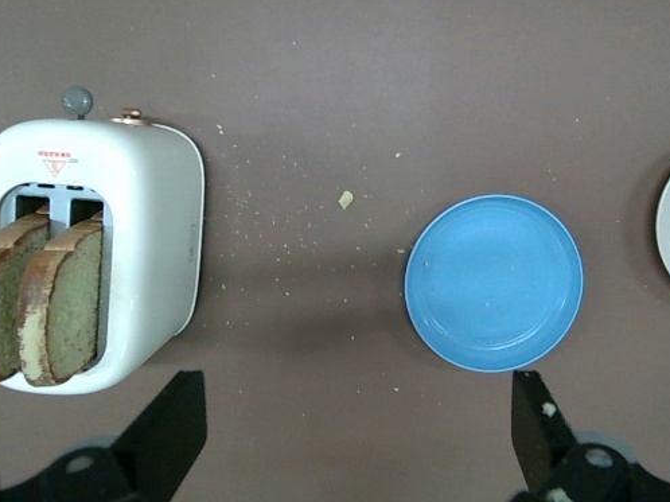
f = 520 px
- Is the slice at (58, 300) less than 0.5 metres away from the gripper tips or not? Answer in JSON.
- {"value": true}
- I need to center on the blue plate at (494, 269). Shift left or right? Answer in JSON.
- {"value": "right"}
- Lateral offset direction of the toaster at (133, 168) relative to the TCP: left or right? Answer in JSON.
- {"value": "left"}
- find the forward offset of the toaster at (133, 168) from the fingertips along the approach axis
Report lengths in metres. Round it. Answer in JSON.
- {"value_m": 0.25}
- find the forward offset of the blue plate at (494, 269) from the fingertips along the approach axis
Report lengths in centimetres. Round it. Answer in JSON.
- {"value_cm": 42}
